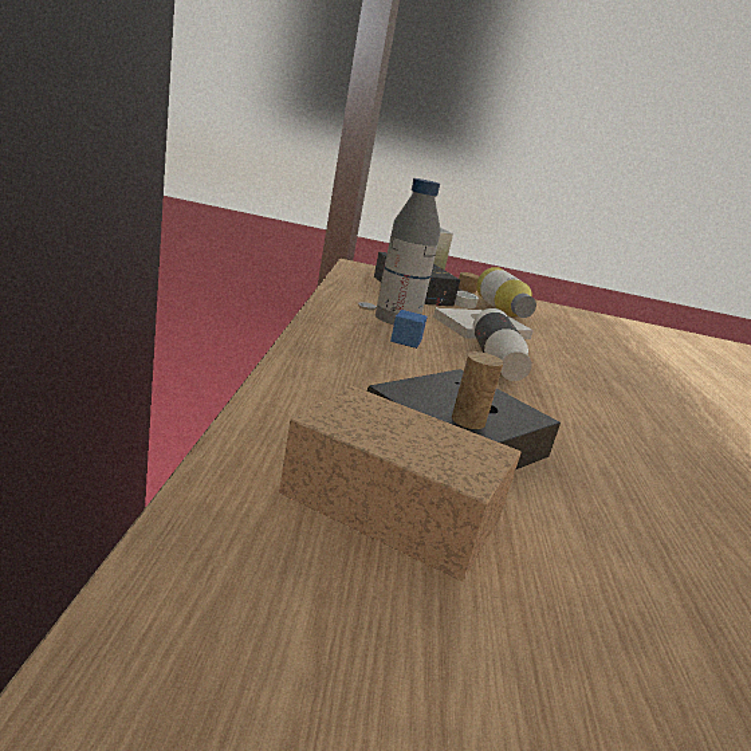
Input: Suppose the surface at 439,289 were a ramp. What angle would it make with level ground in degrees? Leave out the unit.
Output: 90
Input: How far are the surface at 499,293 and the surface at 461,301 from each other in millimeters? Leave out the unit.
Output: 51
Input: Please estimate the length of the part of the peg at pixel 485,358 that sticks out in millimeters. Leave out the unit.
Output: 47
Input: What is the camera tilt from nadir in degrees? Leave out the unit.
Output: 68
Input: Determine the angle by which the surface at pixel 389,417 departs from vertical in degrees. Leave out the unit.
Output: 90
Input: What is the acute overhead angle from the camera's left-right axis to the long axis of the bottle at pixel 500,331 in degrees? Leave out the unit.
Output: 89
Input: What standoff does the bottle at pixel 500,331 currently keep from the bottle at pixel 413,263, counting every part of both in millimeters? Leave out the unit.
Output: 61
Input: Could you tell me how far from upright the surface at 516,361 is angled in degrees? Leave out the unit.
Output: 0
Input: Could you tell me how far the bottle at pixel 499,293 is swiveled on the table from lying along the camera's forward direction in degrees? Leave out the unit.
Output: 18
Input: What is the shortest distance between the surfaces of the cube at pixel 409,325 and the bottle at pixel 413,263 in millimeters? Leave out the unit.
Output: 32
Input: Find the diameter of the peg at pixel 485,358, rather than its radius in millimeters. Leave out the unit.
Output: 24
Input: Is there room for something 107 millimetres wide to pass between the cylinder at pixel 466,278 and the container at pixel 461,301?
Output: No.
